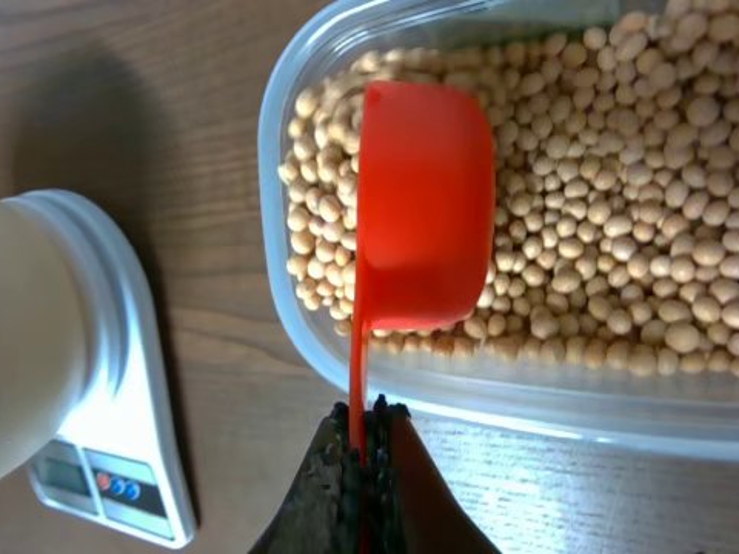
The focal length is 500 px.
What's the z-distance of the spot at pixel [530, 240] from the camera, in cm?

14.1

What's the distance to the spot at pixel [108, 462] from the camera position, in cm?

30.0

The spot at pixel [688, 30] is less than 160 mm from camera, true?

Yes.

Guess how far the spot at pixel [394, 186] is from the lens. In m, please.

0.100

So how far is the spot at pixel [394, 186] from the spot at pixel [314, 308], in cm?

6.7

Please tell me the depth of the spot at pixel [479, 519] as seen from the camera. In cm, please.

22.1

